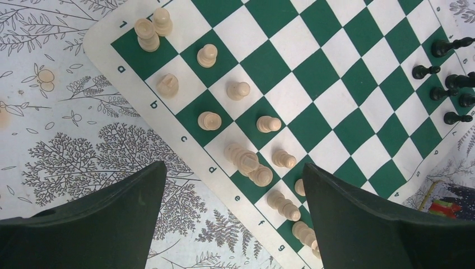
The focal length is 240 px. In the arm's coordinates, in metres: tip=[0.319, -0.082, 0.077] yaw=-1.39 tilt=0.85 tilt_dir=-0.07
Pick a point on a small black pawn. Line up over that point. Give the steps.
Small black pawn: at (439, 93)
Going straight down, the gripper lands at: (214, 153)
Error right in the picture ≈ 0.261 m
Error up in the picture ≈ 0.063 m
Picture right, in the arm's axes = (cos(yaw), sin(yaw)) = (cos(-1.39), sin(-1.39)) = (0.180, -0.984)
Picture up, in the arm's axes = (-sin(yaw), cos(yaw)) = (0.984, 0.180)
Move = error right × picture right + error up × picture up = 0.261 × (0.180, -0.984) + 0.063 × (0.984, 0.180) = (0.109, -0.245) m
Goal = tip + move = (0.319, -0.082) + (0.109, -0.245) = (0.428, -0.327) m
Length of the move = √(0.109² + (-0.245)²) = 0.268 m
Lined up before the move (within 0.02 m)? 0.268 ≥ 0.02, so no
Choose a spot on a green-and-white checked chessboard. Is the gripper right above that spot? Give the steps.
Green-and-white checked chessboard: at (324, 54)
Going straight down, the gripper lands at: (214, 153)
Error right in the picture ≈ 0.109 m
Error up in the picture ≈ 0.096 m
Picture right, in the arm's axes = (cos(yaw), sin(yaw)) = (cos(-1.39), sin(-1.39)) = (0.180, -0.984)
Picture up, in the arm's axes = (-sin(yaw), cos(yaw)) = (0.984, 0.180)
Move = error right × picture right + error up × picture up = 0.109 × (0.180, -0.984) + 0.096 × (0.984, 0.180) = (0.114, -0.090) m
Goal = tip + move = (0.319, -0.082) + (0.114, -0.090) = (0.433, -0.172) m
Length of the move = √(0.114² + (-0.090)²) = 0.145 m
Lined up (within 0.02 m)? 0.145 ≥ 0.02, so no
